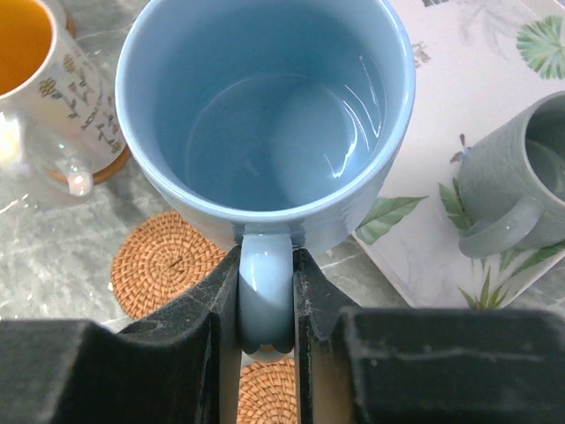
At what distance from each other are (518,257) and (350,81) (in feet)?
0.788

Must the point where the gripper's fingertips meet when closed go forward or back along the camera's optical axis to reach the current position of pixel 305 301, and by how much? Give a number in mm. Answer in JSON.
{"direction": "back", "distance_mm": 57}

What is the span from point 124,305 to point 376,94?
0.261 meters

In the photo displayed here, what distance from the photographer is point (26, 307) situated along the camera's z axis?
31.5 cm

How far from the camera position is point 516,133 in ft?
0.821

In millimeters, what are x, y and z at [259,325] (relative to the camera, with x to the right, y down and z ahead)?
(-7, 33, 111)

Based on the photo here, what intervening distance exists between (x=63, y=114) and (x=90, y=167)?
0.204ft

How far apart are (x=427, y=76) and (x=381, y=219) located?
149 mm

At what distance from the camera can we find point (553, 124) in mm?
292

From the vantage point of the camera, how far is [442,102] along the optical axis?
1.151 ft

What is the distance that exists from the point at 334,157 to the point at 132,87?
0.090m

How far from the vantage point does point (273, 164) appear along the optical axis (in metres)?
0.177

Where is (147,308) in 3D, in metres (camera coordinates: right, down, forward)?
(-0.108, 0.078, 0.309)

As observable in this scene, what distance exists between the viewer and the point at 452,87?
0.355 m

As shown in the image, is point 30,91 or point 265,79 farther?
point 30,91

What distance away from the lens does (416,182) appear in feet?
1.082

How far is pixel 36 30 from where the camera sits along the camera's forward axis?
0.264 meters

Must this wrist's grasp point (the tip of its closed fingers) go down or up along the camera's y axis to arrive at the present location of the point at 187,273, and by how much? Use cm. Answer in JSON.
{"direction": "down", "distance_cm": 3.2}

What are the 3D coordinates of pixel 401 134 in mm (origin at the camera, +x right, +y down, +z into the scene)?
(35, -23, 111)

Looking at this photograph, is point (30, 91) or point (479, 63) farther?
point (479, 63)

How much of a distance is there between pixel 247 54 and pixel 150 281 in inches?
8.51

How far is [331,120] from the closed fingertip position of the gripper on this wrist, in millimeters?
71

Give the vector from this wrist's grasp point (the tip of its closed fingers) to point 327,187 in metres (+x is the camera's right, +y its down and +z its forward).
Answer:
(0.024, -0.029, 0.023)

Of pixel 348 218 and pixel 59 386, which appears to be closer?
pixel 59 386

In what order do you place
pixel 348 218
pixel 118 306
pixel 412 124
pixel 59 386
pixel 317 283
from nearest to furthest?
pixel 59 386
pixel 317 283
pixel 348 218
pixel 118 306
pixel 412 124

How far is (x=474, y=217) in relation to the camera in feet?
1.013

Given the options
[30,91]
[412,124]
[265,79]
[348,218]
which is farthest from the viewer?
[412,124]
